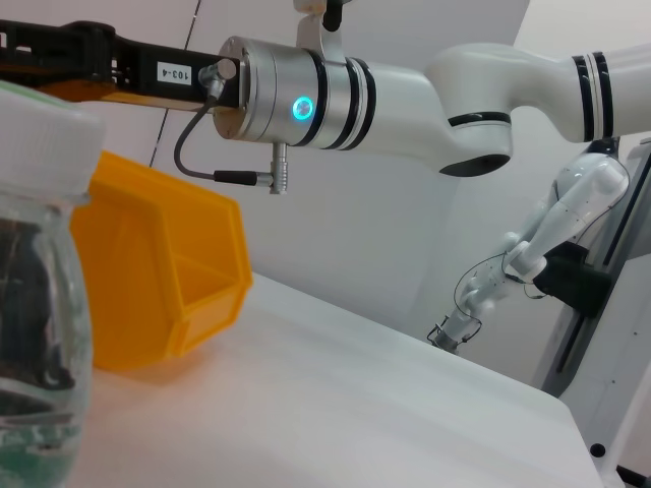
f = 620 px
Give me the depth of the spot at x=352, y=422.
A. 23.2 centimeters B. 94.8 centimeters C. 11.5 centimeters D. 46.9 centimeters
D.

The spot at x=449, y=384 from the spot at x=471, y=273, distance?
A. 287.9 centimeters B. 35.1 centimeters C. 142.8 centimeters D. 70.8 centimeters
C.

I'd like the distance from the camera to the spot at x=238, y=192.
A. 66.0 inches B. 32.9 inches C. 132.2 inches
B.

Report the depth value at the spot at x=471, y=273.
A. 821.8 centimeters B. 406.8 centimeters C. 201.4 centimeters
C.

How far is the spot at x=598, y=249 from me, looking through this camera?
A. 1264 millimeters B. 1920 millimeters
B.

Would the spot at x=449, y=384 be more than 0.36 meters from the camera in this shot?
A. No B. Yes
B.

